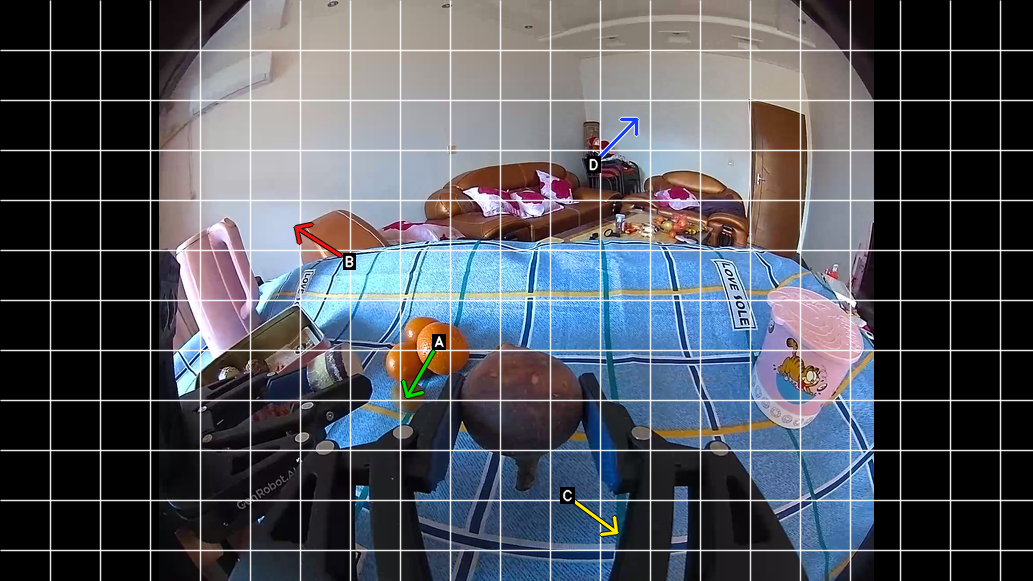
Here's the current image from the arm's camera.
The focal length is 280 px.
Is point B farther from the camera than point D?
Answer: no
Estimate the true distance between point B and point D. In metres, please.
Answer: about 4.34 m
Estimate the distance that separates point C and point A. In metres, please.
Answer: about 0.17 m
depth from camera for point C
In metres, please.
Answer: about 0.10 m
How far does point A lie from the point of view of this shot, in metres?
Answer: about 0.19 m
